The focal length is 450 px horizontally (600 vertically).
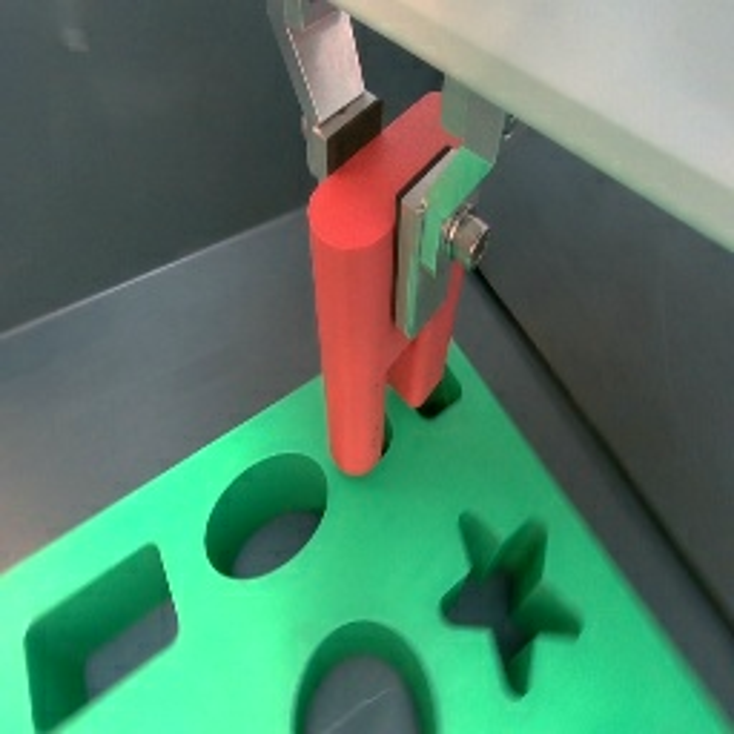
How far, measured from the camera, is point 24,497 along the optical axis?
0.247 meters

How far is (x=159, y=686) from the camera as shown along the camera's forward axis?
0.536ft

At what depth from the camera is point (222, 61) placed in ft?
0.965

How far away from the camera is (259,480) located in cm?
21.5

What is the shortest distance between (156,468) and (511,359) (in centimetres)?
22.8

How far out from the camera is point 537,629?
20.7 cm

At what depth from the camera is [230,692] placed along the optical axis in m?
0.163

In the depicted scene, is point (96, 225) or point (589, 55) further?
point (96, 225)

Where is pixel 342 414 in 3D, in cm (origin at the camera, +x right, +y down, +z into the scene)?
(-0.6, 1.3, 16.0)

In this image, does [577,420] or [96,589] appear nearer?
[96,589]

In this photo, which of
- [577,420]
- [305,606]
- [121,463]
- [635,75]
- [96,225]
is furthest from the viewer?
[96,225]

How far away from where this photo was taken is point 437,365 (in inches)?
7.26

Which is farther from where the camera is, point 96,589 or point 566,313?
point 566,313

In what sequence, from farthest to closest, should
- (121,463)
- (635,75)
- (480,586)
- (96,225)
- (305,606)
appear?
(96,225)
(121,463)
(480,586)
(305,606)
(635,75)

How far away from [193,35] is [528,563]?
11.86 inches

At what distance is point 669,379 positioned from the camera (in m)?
0.243

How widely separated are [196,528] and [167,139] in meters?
0.208

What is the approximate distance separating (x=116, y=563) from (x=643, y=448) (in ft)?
0.882

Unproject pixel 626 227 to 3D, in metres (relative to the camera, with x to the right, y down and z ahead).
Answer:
(0.158, -0.062, 0.262)

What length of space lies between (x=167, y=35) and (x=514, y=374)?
0.272m

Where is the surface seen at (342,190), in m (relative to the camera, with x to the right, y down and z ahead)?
(-0.004, -0.036, 0.121)

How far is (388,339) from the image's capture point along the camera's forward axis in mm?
139

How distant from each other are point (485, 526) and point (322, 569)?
72 mm
